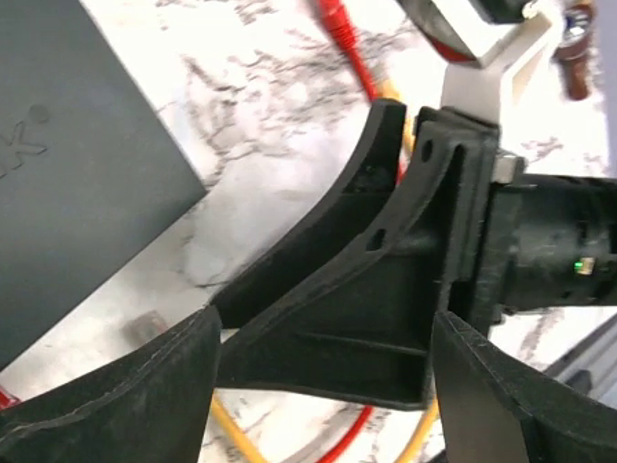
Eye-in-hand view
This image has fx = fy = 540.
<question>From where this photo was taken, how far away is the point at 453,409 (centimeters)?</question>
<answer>11.7 cm</answer>
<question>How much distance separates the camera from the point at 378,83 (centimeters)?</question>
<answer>33.3 cm</answer>
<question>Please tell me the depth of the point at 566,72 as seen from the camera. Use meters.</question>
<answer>0.539 m</answer>
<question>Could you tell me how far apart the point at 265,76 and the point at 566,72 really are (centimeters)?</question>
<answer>39.9 cm</answer>
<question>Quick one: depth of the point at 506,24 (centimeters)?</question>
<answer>17.8 cm</answer>
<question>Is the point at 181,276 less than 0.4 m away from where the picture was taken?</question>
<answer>yes</answer>
